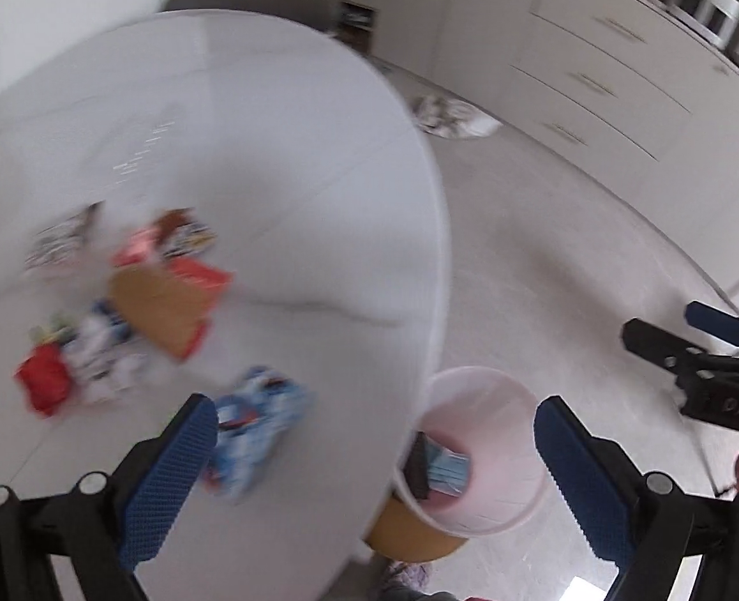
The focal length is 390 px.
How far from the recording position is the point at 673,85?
1.059 meters

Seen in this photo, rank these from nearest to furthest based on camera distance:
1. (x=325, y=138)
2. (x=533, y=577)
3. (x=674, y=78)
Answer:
1. (x=325, y=138)
2. (x=533, y=577)
3. (x=674, y=78)

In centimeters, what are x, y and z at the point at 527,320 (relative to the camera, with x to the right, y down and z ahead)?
(52.7, 6.7, 124.0)

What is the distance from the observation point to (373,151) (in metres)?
0.444

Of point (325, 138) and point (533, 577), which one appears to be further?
point (533, 577)

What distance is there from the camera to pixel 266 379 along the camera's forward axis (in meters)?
0.297

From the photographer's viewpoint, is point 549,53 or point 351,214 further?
point 549,53

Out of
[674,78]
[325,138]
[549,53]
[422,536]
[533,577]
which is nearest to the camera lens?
[325,138]

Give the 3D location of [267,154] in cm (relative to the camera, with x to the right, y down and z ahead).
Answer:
(-11.9, -16.8, 42.2)

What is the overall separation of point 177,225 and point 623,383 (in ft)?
4.626

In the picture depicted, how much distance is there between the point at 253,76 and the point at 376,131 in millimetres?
226

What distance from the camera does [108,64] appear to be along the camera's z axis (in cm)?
52.1

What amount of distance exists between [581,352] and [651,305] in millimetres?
511

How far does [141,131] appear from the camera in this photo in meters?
0.426

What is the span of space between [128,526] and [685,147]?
6.402 ft

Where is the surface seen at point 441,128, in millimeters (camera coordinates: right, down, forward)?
(323, -777, 1641)

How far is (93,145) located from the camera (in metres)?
0.408

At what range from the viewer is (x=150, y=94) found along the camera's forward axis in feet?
1.542

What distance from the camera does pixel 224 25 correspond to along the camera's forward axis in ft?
2.000

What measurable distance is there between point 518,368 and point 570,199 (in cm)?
90.5

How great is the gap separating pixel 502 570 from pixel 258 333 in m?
0.996

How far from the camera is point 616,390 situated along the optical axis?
1.144 m

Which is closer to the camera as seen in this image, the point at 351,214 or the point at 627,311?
the point at 351,214
